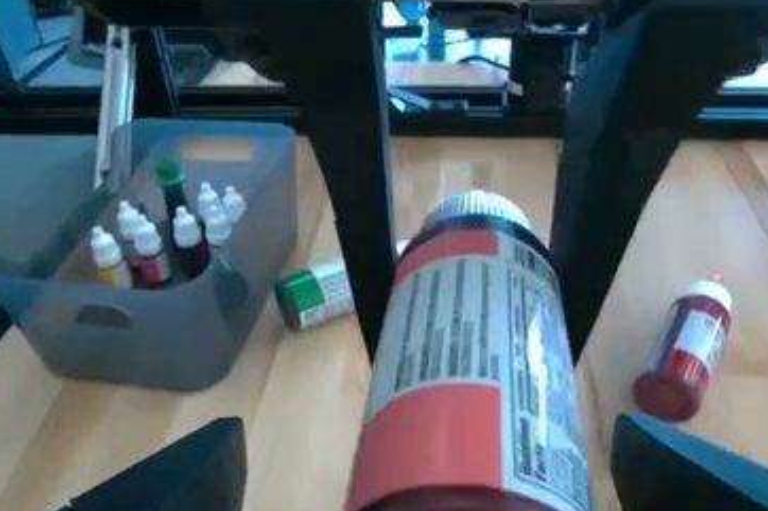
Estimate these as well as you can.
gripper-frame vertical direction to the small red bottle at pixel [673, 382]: down
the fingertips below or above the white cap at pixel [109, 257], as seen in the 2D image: below
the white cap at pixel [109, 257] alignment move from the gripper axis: 190mm left and 58mm down
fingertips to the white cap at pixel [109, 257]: 402mm
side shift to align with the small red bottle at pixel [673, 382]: 141mm right
